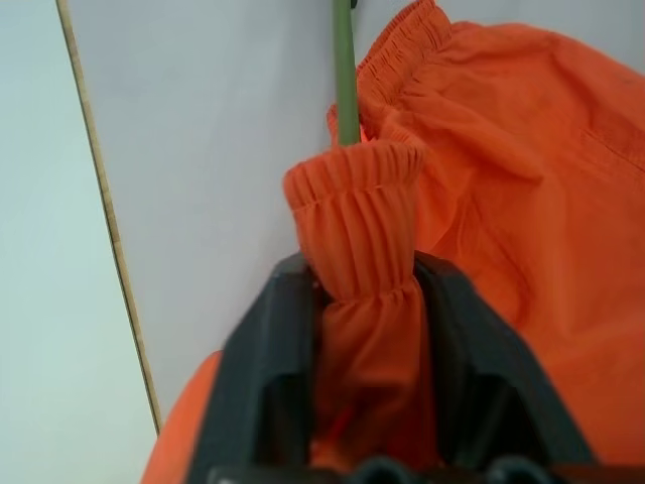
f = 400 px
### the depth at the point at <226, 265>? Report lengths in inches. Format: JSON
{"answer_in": 9.7}

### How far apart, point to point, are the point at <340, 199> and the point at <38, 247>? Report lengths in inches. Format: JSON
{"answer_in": 11.5}

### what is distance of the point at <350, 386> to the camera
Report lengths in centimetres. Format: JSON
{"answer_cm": 7.3}

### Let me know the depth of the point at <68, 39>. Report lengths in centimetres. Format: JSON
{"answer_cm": 33.0}

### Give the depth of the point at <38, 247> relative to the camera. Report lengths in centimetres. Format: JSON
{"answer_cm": 27.9}

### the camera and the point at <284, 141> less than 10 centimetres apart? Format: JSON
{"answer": false}

